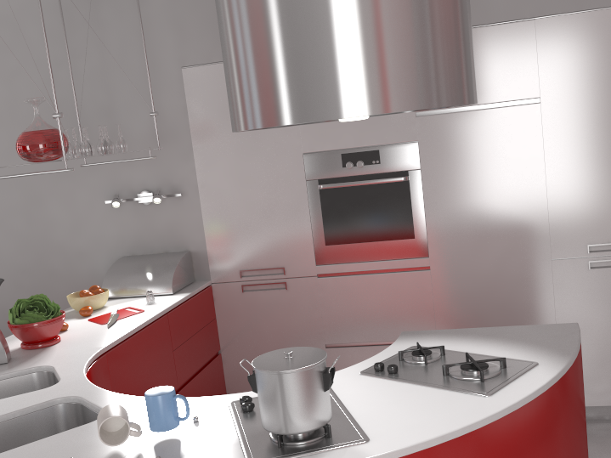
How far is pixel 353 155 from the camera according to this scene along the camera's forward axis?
152 inches

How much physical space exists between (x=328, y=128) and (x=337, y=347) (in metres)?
1.17

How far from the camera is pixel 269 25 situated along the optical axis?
171cm

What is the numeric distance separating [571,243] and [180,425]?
236 cm

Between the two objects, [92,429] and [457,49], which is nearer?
[457,49]

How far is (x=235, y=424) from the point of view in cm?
201

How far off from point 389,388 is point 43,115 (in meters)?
2.90

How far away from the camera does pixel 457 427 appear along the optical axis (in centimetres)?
182

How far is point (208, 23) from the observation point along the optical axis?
3933mm

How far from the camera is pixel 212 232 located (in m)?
4.11

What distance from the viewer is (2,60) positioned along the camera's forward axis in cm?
423

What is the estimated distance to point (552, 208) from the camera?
145 inches

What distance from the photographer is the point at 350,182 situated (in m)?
3.85

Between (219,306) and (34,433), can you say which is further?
(219,306)

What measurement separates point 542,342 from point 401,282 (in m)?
1.54

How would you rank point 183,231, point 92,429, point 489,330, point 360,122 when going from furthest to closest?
point 183,231 > point 360,122 > point 489,330 > point 92,429

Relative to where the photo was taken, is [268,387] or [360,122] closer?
[268,387]

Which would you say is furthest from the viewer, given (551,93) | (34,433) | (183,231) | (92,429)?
(183,231)

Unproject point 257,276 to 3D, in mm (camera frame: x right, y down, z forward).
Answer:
(-262, 258, 4085)

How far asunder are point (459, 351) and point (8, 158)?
3017mm

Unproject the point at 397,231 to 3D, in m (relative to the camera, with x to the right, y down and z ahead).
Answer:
(0.47, 0.01, 3.87)

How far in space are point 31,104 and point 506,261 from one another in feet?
7.67

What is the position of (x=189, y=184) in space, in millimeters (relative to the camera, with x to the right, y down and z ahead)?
(-629, -238, 4093)
